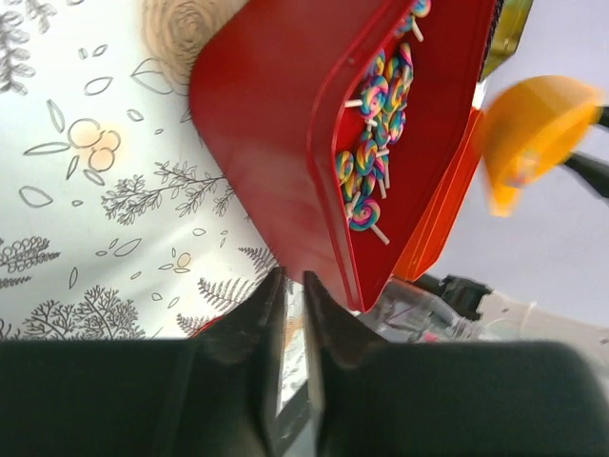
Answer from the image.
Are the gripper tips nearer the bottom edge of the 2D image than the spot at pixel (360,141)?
Yes.
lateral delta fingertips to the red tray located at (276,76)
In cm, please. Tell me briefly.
0.5 cm to the left.
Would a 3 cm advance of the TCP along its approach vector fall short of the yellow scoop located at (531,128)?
yes
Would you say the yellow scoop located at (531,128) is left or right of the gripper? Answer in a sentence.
Pretty sure it's right.
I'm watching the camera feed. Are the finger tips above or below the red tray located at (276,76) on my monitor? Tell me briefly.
In the shot, the finger tips are below the red tray located at (276,76).
